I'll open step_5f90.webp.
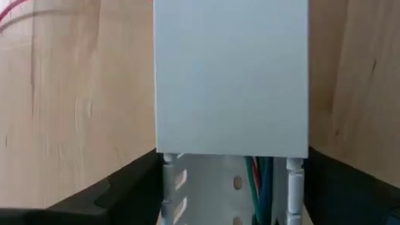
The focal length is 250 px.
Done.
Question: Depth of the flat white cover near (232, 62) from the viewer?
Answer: approximately 3.2 inches

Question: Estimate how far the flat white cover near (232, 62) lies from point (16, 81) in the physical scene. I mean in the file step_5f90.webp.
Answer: approximately 5.7 inches

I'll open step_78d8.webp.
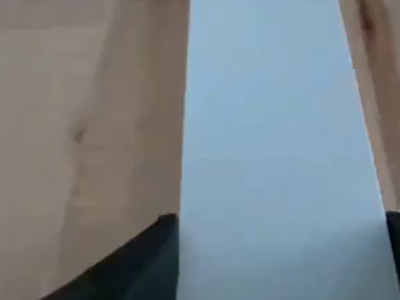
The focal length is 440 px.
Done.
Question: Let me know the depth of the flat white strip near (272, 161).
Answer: approximately 3.9 inches

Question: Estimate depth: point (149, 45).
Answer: approximately 5.3 inches

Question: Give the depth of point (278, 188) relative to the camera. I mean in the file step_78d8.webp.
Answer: approximately 3.8 inches

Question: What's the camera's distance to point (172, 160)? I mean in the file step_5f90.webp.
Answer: approximately 3.7 inches

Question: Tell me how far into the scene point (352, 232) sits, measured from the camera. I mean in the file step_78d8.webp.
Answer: approximately 3.5 inches

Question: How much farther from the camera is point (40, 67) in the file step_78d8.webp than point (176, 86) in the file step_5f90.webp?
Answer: 2.1 inches

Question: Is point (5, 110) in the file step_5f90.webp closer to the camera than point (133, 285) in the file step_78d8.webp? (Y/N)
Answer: N

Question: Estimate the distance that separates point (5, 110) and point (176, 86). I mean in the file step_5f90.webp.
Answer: approximately 5.4 inches

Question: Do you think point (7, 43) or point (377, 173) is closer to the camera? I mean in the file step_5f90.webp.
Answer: point (377, 173)

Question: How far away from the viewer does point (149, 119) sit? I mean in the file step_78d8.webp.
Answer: approximately 4.6 inches

